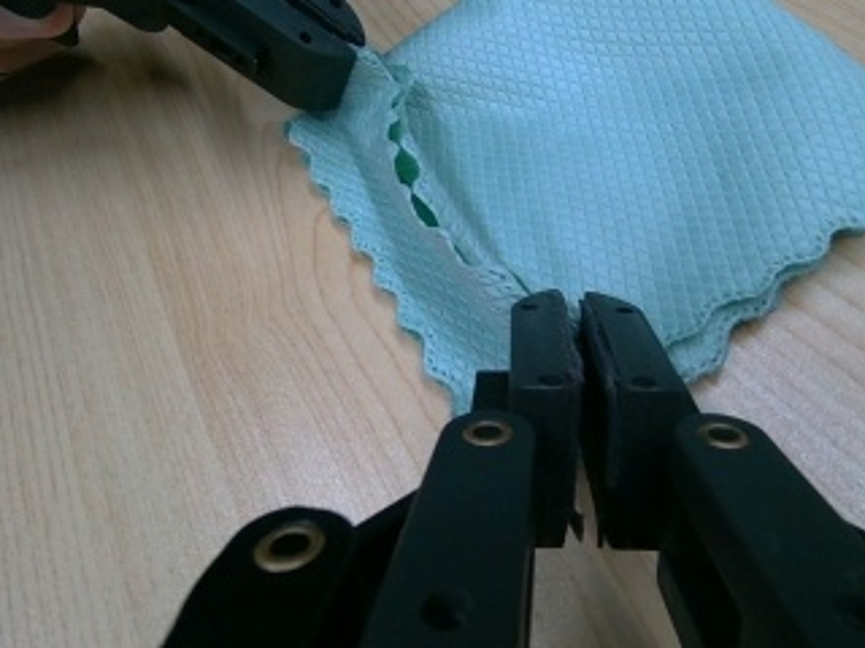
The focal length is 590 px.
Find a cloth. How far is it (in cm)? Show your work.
Position in the image: (631, 149)
Edges: (394, 294), (825, 40)
Apparent size = sqrt((825 - 394)**2 + (294 - 40)**2) = 500 px
Actual size ~ 11.8 cm
Depth = focal length * actual size / apparent size = 590 * 11.8 / 500 = 13.9 cm
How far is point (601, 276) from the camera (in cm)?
11.3
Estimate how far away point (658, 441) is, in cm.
7.3
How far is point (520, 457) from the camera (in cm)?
6.3
